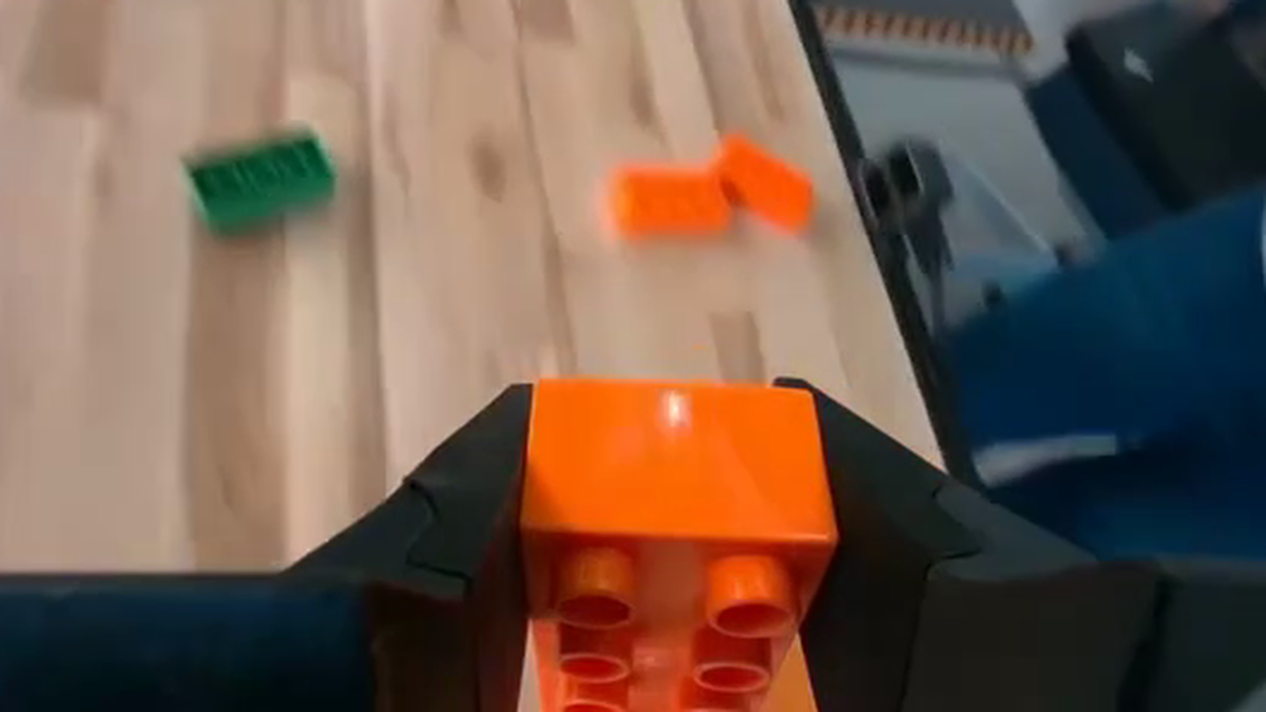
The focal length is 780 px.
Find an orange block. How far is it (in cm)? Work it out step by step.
Location: (677, 514)
Edge pixels: (523, 546), (833, 546)
Size in the image = 833 − 523 = 310 px
Real size ≈ 3.1 cm
Distance = focal length × real size ÷ size in the image = 780 × 3.1 ÷ 310 = 7.8 cm
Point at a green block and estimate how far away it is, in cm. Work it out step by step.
Location: (267, 178)
Edge pixels: (196, 201), (326, 158)
Size in the image = √((326 − 196)² + (201 − 158)²) = 137 px
Real size ≈ 6.5 cm
Distance = focal length × real size ÷ size in the image = 780 × 6.5 ÷ 137 = 37.0 cm
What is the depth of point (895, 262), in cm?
51.5
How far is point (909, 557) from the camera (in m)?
0.063
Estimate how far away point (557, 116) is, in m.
0.479
